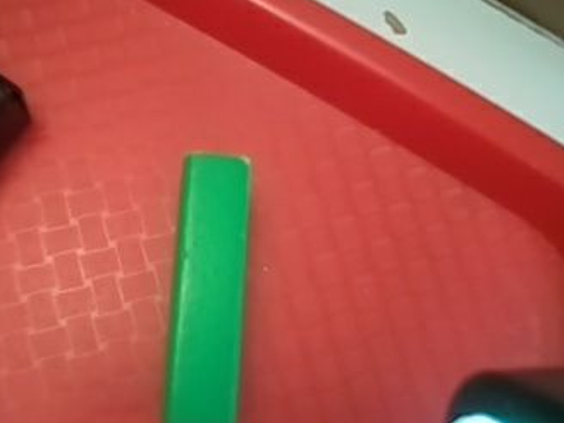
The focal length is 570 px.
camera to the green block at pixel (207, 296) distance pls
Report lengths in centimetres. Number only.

12.6

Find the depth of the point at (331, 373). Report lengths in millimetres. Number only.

149

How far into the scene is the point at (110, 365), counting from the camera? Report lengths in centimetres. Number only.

13.9

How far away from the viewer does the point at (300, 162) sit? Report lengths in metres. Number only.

0.159

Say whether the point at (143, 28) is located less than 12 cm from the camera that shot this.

No

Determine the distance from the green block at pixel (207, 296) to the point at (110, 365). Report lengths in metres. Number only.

0.036

